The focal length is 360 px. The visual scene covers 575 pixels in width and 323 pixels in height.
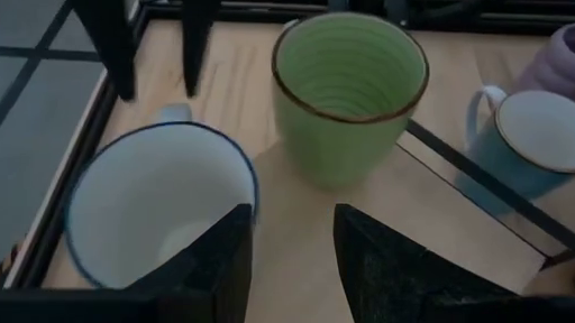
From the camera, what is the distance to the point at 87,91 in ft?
5.709

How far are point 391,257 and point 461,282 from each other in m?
0.013

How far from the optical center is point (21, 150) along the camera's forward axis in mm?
1546

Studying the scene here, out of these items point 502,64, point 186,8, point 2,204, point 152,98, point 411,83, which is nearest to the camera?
point 186,8

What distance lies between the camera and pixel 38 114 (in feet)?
5.437

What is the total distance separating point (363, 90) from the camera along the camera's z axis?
257 millimetres

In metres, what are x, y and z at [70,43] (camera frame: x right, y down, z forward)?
(-1.200, -0.654, 1.924)

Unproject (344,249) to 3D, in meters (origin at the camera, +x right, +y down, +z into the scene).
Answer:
(0.015, 0.023, 0.097)

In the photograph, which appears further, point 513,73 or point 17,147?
point 17,147

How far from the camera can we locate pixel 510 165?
0.365 m

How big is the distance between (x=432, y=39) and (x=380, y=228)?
1.921 feet

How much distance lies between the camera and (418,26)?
0.596 m

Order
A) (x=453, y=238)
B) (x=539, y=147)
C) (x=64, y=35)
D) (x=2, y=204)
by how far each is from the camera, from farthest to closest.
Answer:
1. (x=64, y=35)
2. (x=2, y=204)
3. (x=539, y=147)
4. (x=453, y=238)

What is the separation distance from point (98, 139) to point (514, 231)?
18.35 inches

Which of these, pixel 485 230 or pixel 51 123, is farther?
pixel 51 123

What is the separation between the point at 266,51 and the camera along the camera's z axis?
0.571m

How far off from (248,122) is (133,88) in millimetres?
312

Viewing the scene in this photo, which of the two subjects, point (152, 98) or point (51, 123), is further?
point (51, 123)

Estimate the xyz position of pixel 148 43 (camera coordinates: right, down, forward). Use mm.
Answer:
(-226, -193, 577)

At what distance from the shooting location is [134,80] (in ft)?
0.601

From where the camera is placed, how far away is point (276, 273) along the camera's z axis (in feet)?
0.802

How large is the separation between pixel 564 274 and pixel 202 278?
470mm

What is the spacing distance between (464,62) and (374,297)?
57.6cm
